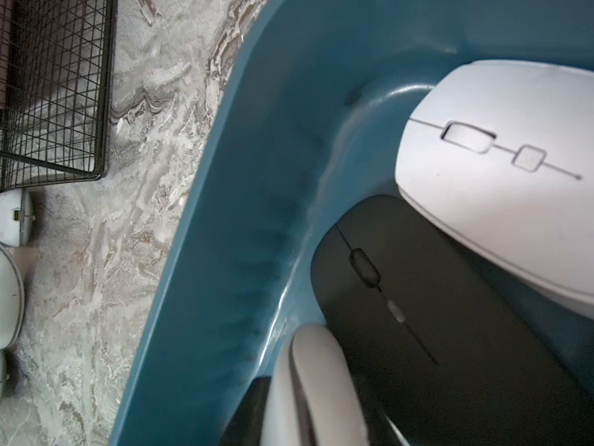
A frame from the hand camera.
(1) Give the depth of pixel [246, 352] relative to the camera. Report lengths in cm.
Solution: 16.1 centimeters from the camera.
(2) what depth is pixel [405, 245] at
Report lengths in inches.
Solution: Close to 4.2 inches.
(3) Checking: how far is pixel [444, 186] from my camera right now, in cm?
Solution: Pixel [444, 186] sits about 10.3 centimeters away.
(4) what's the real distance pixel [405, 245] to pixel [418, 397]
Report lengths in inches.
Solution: I get 1.9 inches.
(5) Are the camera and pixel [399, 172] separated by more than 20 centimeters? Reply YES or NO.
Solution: NO
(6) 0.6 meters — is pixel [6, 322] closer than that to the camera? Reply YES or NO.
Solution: YES
